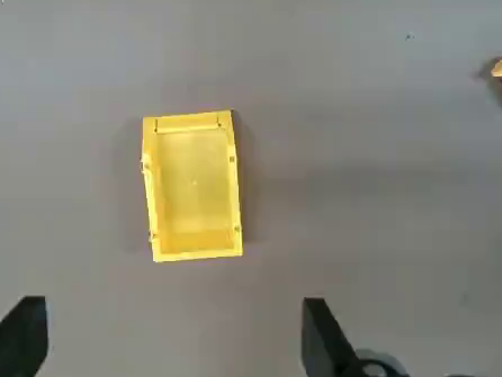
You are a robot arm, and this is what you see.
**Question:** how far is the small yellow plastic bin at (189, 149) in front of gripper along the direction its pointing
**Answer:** 44.6 cm

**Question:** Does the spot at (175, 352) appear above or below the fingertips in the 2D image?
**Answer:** below

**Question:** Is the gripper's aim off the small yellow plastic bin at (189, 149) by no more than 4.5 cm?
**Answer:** yes

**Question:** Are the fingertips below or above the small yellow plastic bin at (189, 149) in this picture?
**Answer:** below

